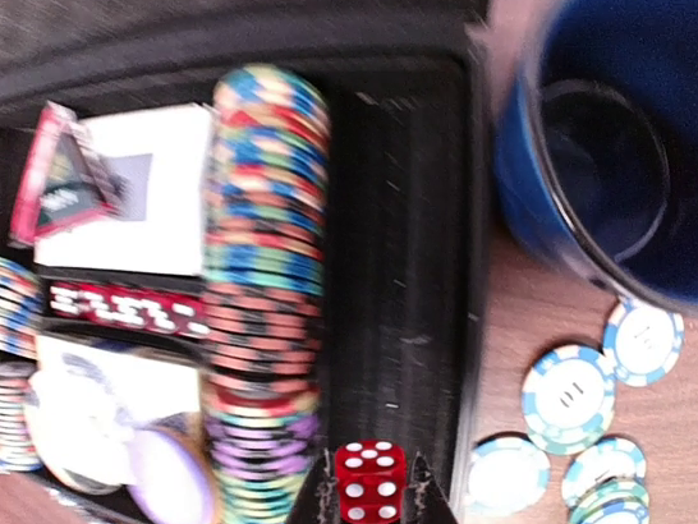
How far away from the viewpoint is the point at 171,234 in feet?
0.493

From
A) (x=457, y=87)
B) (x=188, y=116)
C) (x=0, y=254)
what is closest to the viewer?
(x=457, y=87)

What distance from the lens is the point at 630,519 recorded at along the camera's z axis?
0.143 metres

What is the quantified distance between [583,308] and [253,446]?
0.134 m

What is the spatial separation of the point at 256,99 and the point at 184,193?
4.4 centimetres

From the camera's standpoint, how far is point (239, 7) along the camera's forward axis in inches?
4.83

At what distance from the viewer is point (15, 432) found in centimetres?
16.3

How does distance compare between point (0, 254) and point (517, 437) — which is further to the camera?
point (0, 254)

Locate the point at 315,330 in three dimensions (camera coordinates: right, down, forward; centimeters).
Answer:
(-1.1, 2.2, 14.2)

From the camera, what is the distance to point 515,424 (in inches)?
6.36

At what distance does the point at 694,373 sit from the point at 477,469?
0.107 meters

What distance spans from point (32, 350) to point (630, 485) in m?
0.284

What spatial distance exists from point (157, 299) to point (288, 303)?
66mm

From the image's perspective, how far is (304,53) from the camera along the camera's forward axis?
0.131 metres

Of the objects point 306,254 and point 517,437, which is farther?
point 517,437

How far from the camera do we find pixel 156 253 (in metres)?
0.152

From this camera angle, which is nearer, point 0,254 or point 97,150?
point 97,150

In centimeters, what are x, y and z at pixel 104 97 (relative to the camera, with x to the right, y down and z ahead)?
(-10.1, -6.6, 14.9)

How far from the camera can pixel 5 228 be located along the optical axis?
0.187 meters

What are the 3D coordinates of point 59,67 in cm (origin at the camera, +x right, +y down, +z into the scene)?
(-13.0, -8.4, 14.9)

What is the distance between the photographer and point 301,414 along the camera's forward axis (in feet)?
0.457

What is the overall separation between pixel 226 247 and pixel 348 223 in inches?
1.88

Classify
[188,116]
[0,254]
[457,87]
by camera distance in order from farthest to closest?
[0,254] → [188,116] → [457,87]
